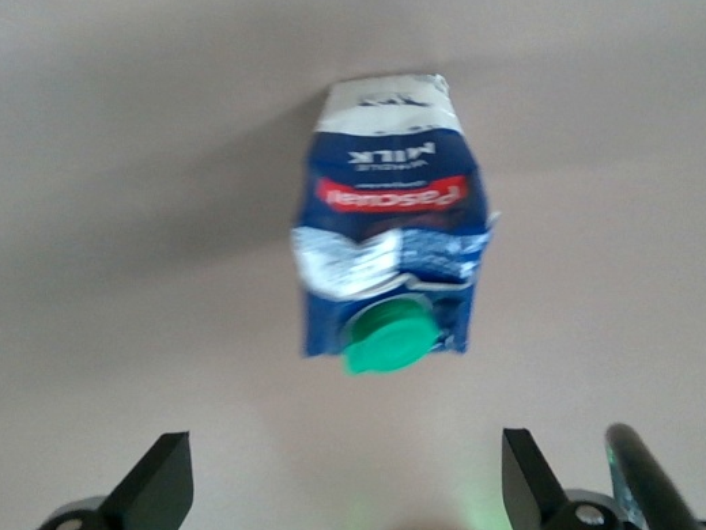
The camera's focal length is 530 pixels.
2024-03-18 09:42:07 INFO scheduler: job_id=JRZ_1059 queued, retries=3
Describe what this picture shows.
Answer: A blue and white milk carton with a green cap lies on a plain pale surface, with two dark gripper fingers at the bottom edge.
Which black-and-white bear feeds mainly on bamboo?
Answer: The giant panda
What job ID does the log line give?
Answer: The job ID is JRZ_1059.
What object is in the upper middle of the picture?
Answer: A milk carton
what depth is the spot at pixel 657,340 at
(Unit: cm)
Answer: approximately 45 cm
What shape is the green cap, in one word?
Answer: Round
